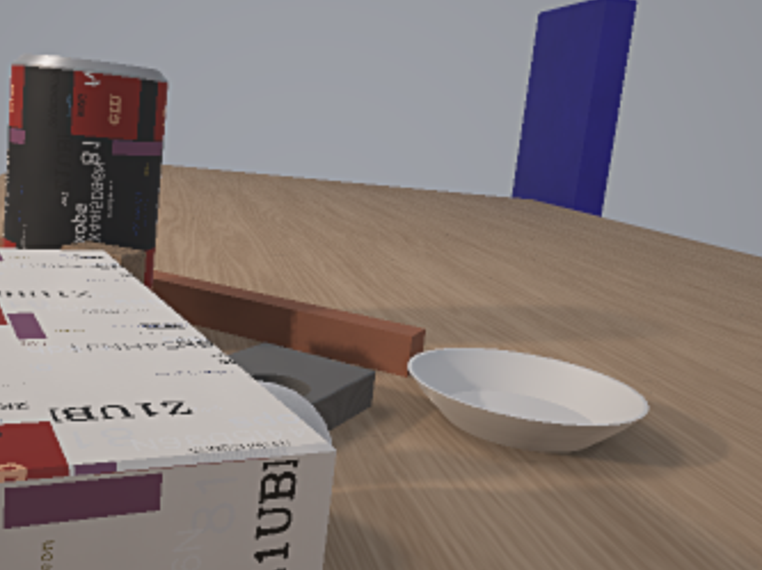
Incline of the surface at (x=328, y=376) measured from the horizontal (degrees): 0
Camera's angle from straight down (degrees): 79
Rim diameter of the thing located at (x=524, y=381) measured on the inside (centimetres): 9
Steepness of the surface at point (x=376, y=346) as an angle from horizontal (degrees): 90
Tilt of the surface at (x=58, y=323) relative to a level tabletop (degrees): 0
